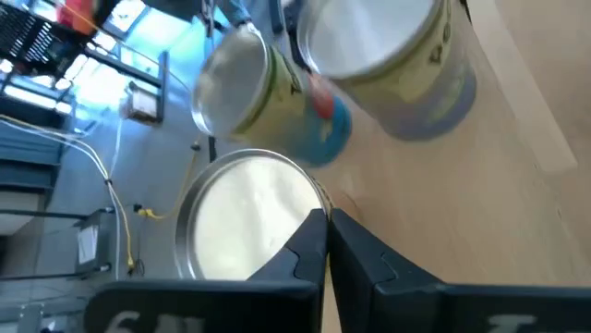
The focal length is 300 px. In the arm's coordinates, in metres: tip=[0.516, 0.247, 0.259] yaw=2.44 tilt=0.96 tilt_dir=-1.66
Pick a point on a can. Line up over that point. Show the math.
Can: pixel (380, 45)
Going straight down, the gripper lands at: (420, 249)
Gap right in the image ≈ 0.028 m (measured in the arm's xy plane; from this camera angle, the point appears left of the landing spot)
Gap up in the image ≈ 0.069 m
Image right, in the arm's axes = (cos(yaw), sin(yaw)) = (cos(2.44), sin(2.44)) = (-0.764, 0.645)
Image up, in the arm's axes = (-sin(yaw), cos(yaw)) = (-0.645, -0.764)
Move = gap right * image right + gap up * image up = 0.028 * (-0.764, 0.645) + 0.069 * (-0.645, -0.764) = (-0.066, -0.035) m
New position = tip + move = (0.516, 0.247) + (-0.066, -0.035) = (0.450, 0.212) m
Distance to move = sqrt((-0.066)^2 + (-0.035)^2) = 0.075 m
Lined up already (within 0.02 m)? 0.075 >= 0.02, so no
